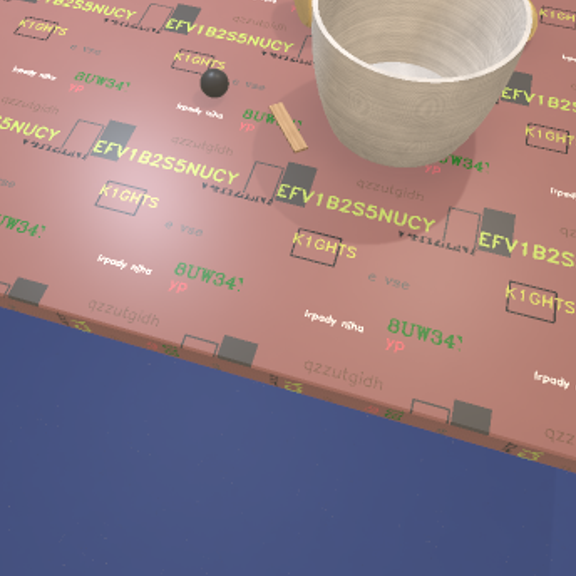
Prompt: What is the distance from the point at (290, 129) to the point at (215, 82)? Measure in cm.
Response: approx. 8.6cm

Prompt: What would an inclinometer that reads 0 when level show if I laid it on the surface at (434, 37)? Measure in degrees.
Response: approx. 77 degrees

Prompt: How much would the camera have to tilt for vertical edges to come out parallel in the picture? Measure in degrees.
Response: approx. 63 degrees

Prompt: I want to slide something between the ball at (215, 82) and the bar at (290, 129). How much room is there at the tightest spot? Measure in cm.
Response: approx. 4.4cm

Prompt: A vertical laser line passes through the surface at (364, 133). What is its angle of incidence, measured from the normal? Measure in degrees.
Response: approx. 79 degrees

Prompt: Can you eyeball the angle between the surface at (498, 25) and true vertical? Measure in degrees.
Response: approx. 4 degrees

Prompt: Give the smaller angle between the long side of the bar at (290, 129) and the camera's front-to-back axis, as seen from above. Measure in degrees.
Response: approx. 25 degrees

